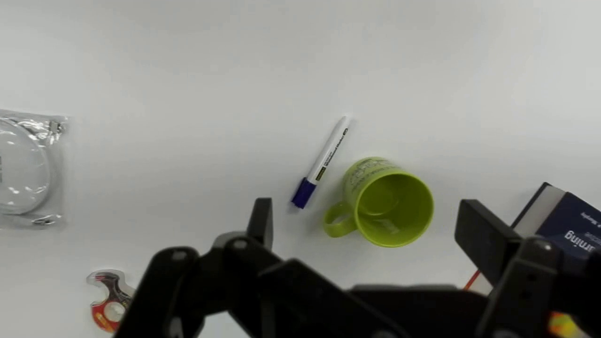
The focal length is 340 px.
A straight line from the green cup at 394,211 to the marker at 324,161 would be 11.3 cm long.
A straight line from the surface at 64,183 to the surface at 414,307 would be 48.7 cm long.
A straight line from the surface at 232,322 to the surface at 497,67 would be 49.8 cm long.
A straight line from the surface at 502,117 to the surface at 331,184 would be 23.9 cm long.
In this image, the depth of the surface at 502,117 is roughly 44.9 cm.
